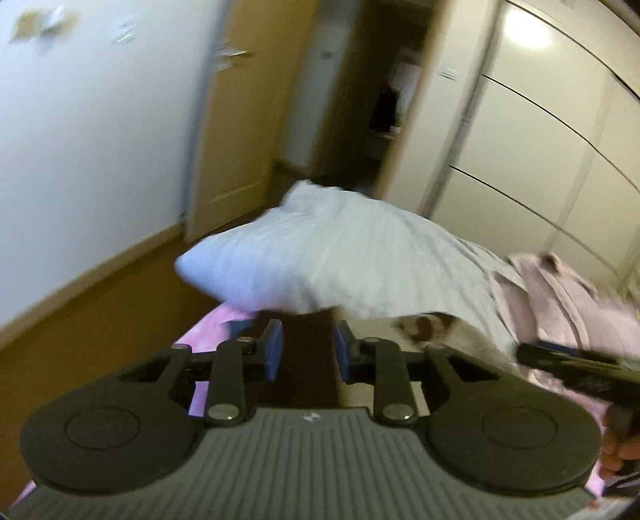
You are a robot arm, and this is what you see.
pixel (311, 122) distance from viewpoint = 2.69 meters
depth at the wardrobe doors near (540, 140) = 1.37 meters
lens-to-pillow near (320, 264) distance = 0.52 meters
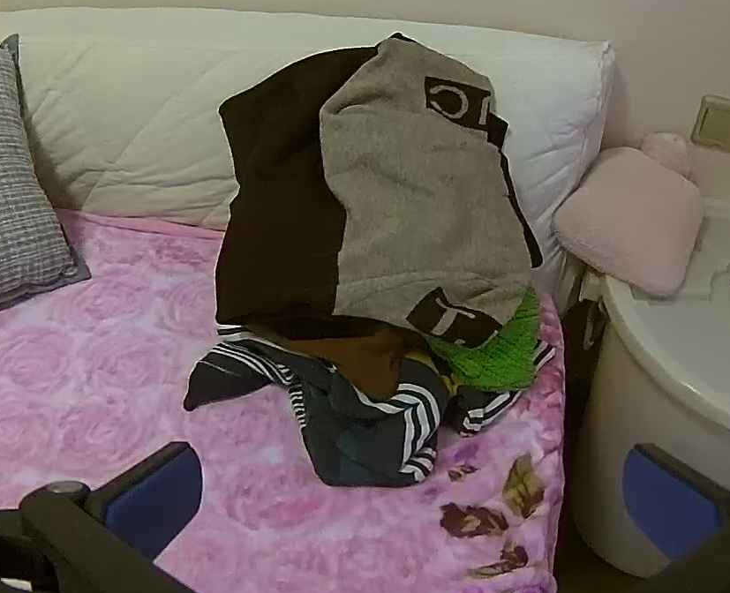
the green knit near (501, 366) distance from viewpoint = 0.65 meters
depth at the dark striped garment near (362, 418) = 0.62 meters
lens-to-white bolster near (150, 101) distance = 0.85 meters
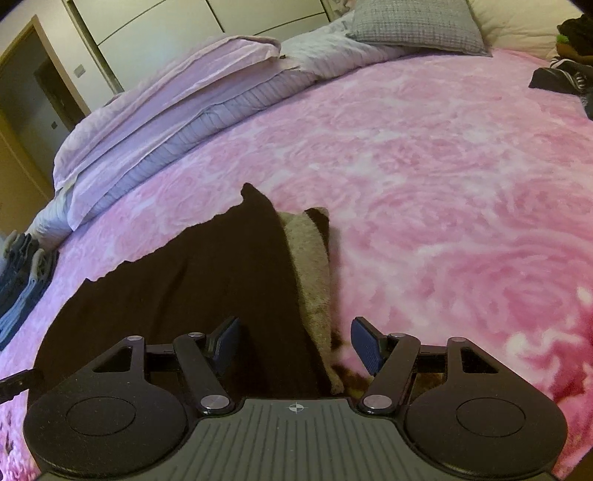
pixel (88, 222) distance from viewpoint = 0.68 meters
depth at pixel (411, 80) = 0.47 meters
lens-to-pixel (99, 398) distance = 0.05 meters
